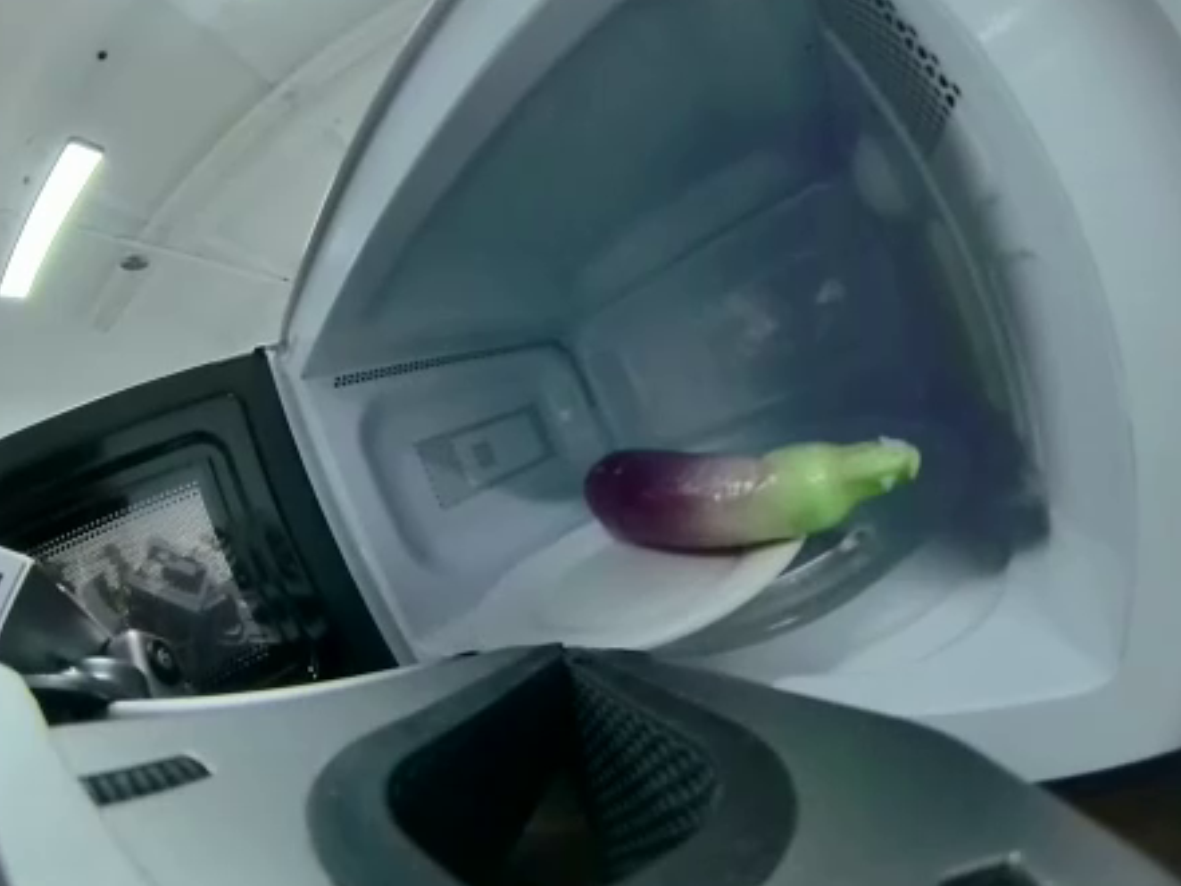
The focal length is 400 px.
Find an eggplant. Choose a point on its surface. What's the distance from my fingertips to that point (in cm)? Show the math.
Where the fingertips would meet: pixel (537, 633), depth ≈ 10.7 cm
Eggplant: pixel (681, 501), depth ≈ 16.1 cm
Forward = object depth - fingertip depth = 16.1 - 10.7 = 5.4 cm
Right of the fingertips ≈ 5.6 cm
Down from the fingertips ≈ -2.9 cm
Straight-line distance = √(forward² + right² + down²) = √(5.4² + 5.6² + (-2.9)²) = 8.3 cm
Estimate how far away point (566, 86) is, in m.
0.093
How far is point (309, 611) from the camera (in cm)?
20.0
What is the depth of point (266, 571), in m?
0.195
